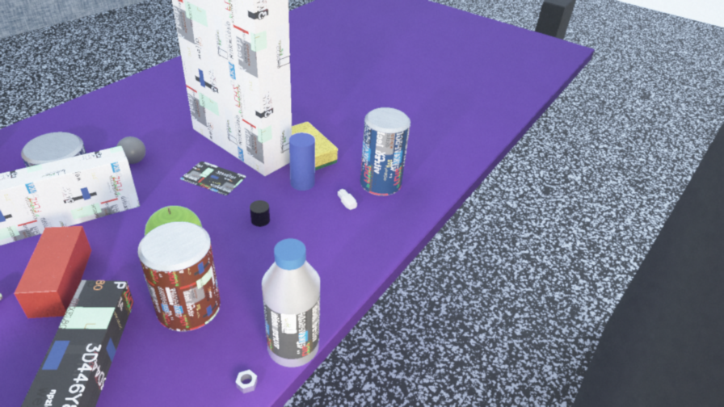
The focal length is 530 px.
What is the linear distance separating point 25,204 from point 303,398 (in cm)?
98.3

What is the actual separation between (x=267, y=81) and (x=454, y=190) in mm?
333

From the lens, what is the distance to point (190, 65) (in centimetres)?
84.0

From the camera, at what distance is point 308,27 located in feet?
4.280

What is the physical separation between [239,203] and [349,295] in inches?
9.32

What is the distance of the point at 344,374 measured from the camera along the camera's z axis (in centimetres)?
152.8

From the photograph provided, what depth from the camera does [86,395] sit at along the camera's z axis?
519 mm

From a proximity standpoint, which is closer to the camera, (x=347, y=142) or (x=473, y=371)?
(x=347, y=142)

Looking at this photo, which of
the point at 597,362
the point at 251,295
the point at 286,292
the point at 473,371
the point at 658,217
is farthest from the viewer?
the point at 658,217

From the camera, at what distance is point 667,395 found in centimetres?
52.3

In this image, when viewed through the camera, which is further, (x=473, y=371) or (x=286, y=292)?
(x=473, y=371)

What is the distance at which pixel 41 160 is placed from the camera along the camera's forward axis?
784 millimetres

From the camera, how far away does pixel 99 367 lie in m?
0.547

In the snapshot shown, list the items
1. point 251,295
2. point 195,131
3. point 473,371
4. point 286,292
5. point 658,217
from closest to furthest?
point 286,292
point 251,295
point 195,131
point 473,371
point 658,217

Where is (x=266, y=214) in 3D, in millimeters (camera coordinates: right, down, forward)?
(-134, 15, 747)

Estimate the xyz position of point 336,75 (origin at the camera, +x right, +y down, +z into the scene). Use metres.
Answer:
(-0.053, -0.269, 1.120)

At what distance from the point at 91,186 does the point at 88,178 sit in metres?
0.014

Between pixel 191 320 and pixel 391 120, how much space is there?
1.245ft

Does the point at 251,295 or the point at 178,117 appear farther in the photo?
the point at 178,117

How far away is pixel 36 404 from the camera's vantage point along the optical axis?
0.497 meters

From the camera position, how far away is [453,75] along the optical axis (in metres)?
1.154

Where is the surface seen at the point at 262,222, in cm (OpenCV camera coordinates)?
(-14.0, 2.7, 75.1)

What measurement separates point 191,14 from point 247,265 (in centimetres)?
37.4
